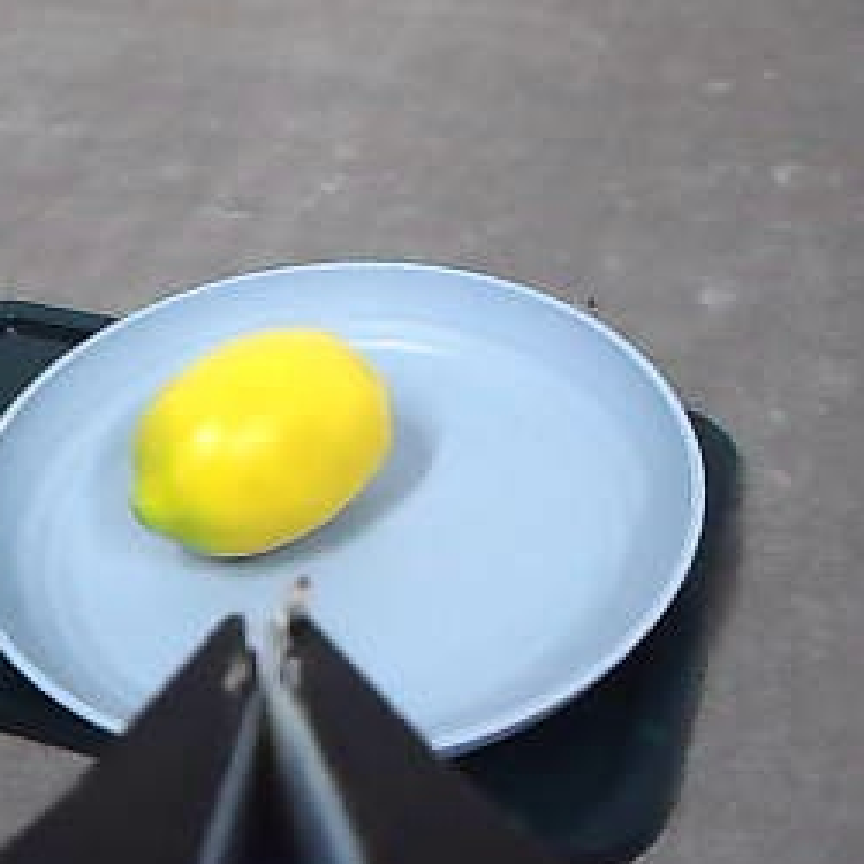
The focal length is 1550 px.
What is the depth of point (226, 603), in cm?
41.6
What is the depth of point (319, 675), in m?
0.115
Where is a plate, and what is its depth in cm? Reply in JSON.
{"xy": [533, 533], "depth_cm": 42.3}
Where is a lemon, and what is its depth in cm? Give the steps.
Pixel: (264, 444)
Opposite edges: (168, 533), (351, 350)
Size in pixels = sqrt((351 - 168)^2 + (533 - 350)^2) = 259 px
Physical size ≈ 7.0 cm
Depth = focal length * physical size / size in pixels = 1550 * 7.0 / 259 = 41.9 cm
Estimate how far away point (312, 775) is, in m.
0.100
